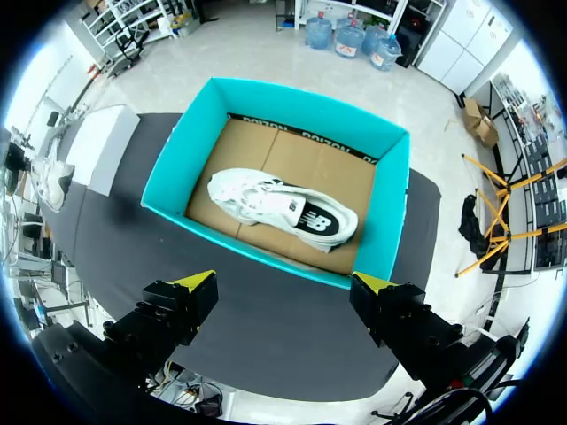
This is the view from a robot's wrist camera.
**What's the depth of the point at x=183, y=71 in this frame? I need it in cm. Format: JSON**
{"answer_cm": 147.8}

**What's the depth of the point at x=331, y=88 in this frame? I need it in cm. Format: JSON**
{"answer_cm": 137.5}

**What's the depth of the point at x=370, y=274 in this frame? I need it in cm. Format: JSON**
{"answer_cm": 27.9}

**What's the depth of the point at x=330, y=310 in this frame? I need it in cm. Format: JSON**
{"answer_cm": 35.8}

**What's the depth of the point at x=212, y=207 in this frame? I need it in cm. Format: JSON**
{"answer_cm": 39.1}

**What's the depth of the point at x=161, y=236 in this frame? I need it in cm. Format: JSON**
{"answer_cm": 38.8}

